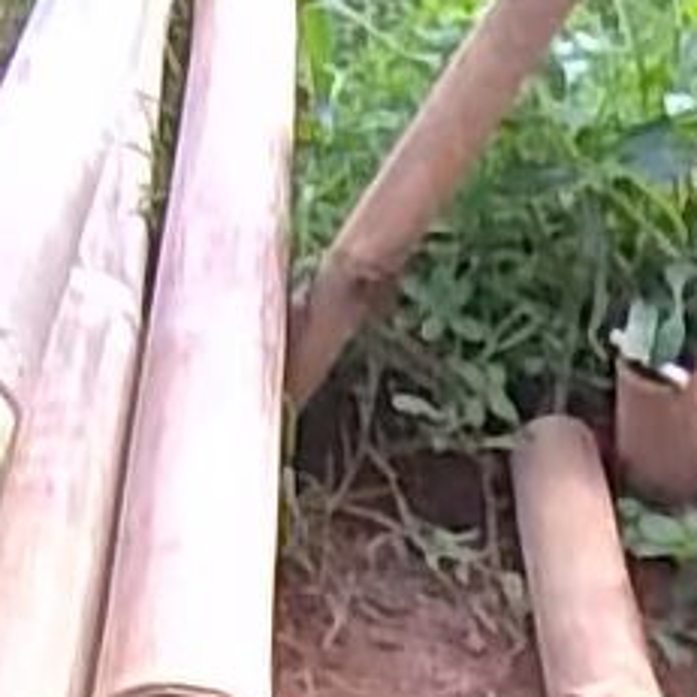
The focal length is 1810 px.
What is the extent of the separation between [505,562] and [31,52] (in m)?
0.37

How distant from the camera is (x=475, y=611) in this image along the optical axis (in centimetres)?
95.1

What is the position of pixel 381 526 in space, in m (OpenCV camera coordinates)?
(0.018, 0.097, 0.995)

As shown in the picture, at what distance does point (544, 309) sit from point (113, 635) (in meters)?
0.39

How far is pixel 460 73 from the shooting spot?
0.90 m

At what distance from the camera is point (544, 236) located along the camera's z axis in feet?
3.58

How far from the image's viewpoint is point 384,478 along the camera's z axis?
1.02m

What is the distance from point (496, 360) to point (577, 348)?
0.218 ft

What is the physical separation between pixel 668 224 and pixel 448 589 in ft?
0.80

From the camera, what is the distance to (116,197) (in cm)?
100.8

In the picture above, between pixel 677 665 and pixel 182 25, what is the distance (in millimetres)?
565

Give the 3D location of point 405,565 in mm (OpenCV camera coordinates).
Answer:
(30, 115, 976)

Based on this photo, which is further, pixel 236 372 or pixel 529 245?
pixel 529 245

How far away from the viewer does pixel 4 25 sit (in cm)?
131.9

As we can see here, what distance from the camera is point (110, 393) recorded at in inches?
34.42

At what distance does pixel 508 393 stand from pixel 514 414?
1.2cm

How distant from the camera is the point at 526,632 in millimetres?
927

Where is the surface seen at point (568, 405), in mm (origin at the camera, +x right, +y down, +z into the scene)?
(124, 32, 1036)

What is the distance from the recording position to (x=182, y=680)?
2.273 ft

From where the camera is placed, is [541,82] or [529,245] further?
[529,245]
